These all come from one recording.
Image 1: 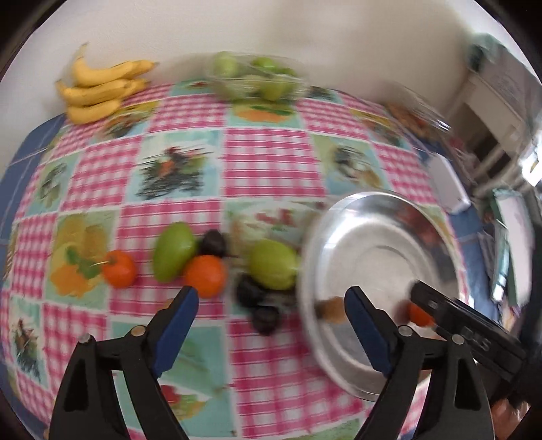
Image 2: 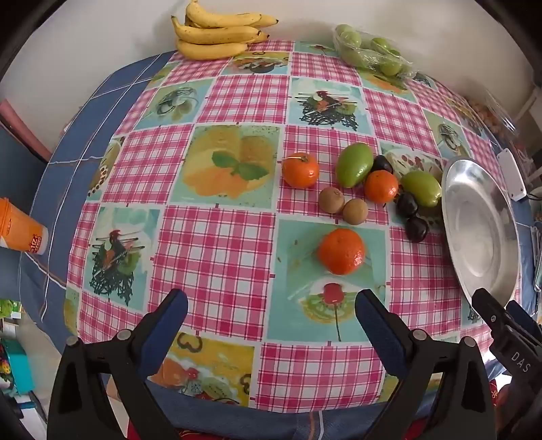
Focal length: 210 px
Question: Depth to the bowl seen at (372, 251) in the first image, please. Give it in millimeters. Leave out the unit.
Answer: 224

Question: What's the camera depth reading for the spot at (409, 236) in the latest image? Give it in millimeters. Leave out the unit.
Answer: 191

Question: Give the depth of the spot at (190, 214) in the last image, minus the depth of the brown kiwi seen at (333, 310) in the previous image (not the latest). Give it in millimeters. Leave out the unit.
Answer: 39

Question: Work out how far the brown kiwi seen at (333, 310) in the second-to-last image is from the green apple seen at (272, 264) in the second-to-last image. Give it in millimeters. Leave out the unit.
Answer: 71

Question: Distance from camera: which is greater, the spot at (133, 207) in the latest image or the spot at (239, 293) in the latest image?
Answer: spot at (133, 207) in the latest image

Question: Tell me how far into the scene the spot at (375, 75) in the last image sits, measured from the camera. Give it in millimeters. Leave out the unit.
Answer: 282

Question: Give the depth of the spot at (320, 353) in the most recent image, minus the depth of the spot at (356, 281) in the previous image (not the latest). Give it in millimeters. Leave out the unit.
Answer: -39

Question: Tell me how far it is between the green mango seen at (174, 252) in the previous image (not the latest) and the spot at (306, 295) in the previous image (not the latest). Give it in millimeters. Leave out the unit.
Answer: 113

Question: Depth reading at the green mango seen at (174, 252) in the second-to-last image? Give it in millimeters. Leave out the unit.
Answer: 159

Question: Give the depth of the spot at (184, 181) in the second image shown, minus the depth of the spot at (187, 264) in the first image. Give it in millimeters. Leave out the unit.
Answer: 56

